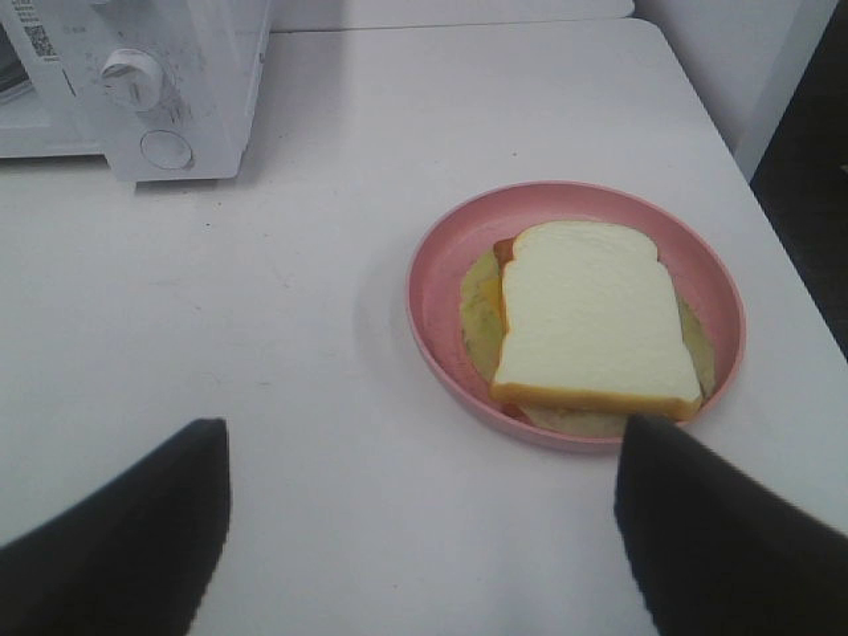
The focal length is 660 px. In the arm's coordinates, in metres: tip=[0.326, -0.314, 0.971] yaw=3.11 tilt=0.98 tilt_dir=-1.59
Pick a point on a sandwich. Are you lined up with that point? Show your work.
Sandwich: pixel (588, 318)
Going straight down, the gripper lands: below the image
Offset right in the image ≈ 0.098 m
Offset up in the image ≈ 0.162 m
Image right, in the arm's axes = (cos(yaw), sin(yaw)) = (cos(3.11), sin(3.11)) = (-1.000, 0.032)
Image up, in the arm's axes = (-sin(yaw), cos(yaw)) = (-0.032, -1.000)
Move = offset right · image right + offset up · image up = 0.098 · (-1.000, 0.032) + 0.162 · (-0.032, -1.000) = (-0.103, -0.159) m
Target = tip + move = (0.326, -0.314) + (-0.103, -0.159) = (0.223, -0.473) m
Distance to move = √((-0.103)² + (-0.159)²) = 0.189 m
Lined up (within 0.02 m)? 0.189 ≥ 0.02, so no
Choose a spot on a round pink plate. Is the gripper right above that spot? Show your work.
Round pink plate: pixel (437, 285)
Going straight down, the gripper lands: below the image
Offset right in the image ≈ 0.014 m
Offset up in the image ≈ 0.222 m
Image right, in the arm's axes = (cos(yaw), sin(yaw)) = (cos(3.11), sin(3.11)) = (-1.000, 0.032)
Image up, in the arm's axes = (-sin(yaw), cos(yaw)) = (-0.032, -1.000)
Move = offset right · image right + offset up · image up = 0.014 · (-1.000, 0.032) + 0.222 · (-0.032, -1.000) = (-0.021, -0.222) m
Target = tip + move = (0.326, -0.314) + (-0.021, -0.222) = (0.305, -0.536) m
Distance to move = √((-0.021)² + (-0.222)²) = 0.223 m
Lined up (within 0.02 m)? 0.223 ≥ 0.02, so no
